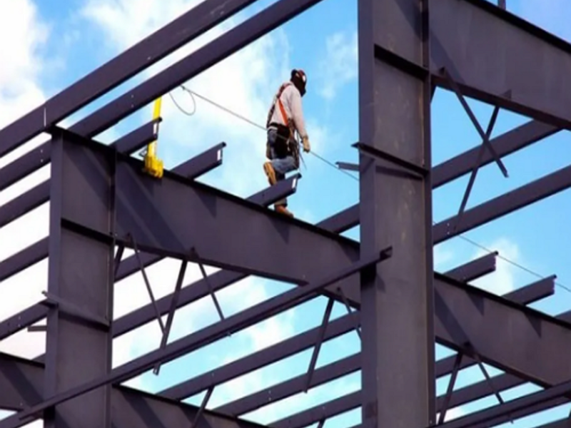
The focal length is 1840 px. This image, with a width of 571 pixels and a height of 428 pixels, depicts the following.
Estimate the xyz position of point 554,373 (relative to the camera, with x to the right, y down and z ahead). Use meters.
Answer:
(3.29, 1.95, 22.53)

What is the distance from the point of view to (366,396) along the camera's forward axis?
15.3m

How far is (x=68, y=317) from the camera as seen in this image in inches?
765

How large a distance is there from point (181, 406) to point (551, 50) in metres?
8.93

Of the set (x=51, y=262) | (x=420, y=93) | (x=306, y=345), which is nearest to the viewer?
(x=420, y=93)

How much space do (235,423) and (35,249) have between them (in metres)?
4.36

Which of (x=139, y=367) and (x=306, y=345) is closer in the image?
(x=139, y=367)

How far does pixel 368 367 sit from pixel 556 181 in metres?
9.19

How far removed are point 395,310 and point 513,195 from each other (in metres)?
9.07

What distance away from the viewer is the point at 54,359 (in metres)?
19.1

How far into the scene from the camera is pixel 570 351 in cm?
2280

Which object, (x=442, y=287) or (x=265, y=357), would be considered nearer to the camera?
(x=442, y=287)

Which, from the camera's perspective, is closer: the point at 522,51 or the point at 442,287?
the point at 522,51

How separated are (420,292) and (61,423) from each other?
16.6 ft

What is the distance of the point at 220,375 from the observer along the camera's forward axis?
1032 inches

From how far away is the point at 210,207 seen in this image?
67.7 ft

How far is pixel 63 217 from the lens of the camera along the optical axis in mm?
19484

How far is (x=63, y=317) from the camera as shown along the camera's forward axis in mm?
19375

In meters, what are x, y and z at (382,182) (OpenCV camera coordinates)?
(0.84, -0.27, 15.84)

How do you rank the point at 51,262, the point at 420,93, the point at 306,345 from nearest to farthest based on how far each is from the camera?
1. the point at 420,93
2. the point at 51,262
3. the point at 306,345

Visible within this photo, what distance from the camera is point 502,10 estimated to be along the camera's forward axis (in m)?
17.2

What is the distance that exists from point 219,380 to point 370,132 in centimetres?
1093

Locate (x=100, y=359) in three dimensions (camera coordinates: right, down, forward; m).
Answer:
(-1.97, 1.55, 19.62)
